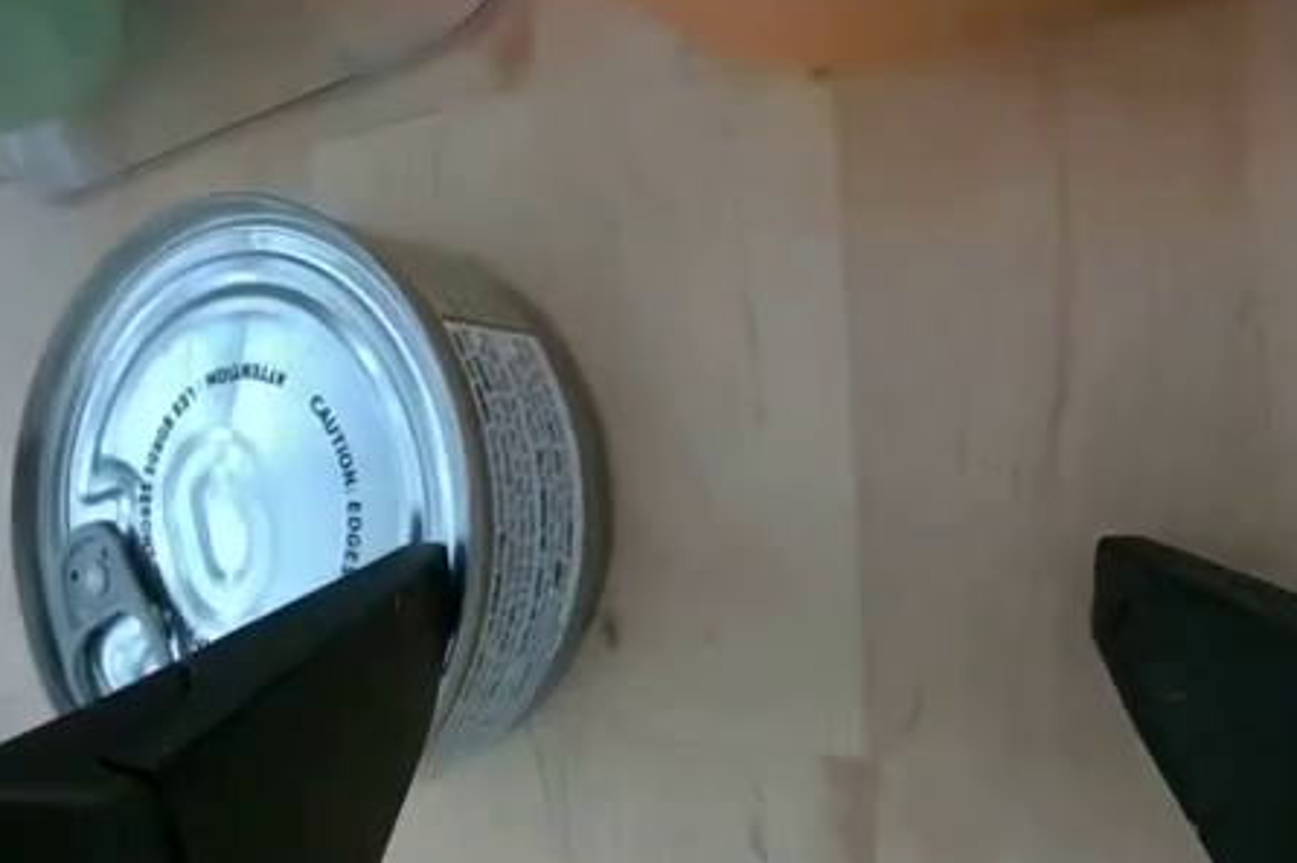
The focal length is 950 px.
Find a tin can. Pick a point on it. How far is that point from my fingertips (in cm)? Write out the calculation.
Where the fingertips would meet: at (769, 569), depth: about 11.0 cm
Tin can: at (298, 501), depth: about 11.3 cm
Forward = object depth - fingertip depth = 11.3 - 11.0 = 0.3 cm
Right of the fingertips: about -5.6 cm
Down from the fingertips: about -0.7 cm
Straight-line distance = sqrt(forward^2 + right^2 + down^2) = sqrt(0.3^2 + (-5.6)^2 + (-0.7)^2) = 5.7 cm
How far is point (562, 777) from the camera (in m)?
0.13
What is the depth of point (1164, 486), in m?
0.10
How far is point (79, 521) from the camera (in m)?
0.13
